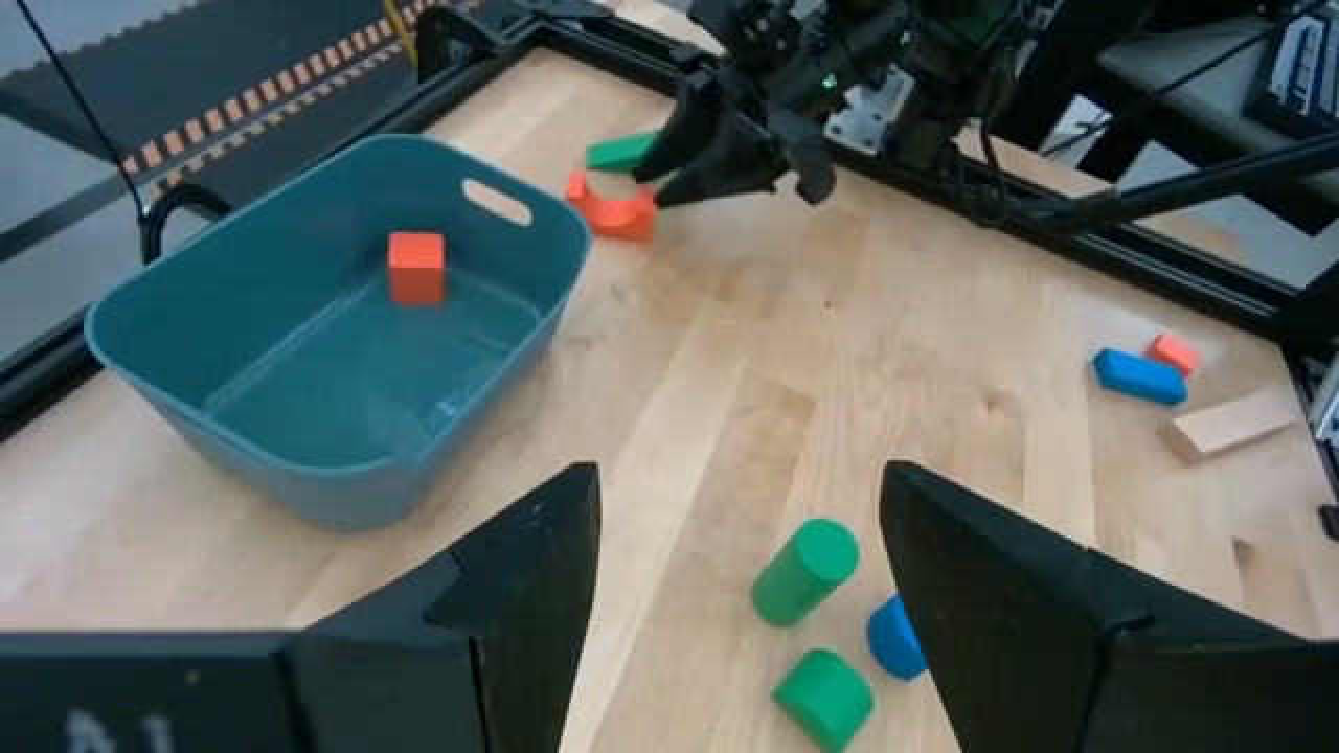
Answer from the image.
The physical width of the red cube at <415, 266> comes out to 0.031 metres.
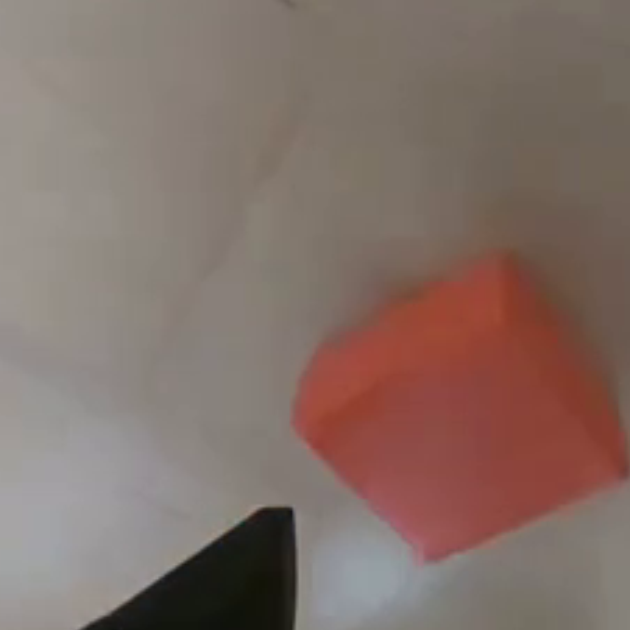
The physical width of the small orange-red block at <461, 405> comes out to 0.035 metres.
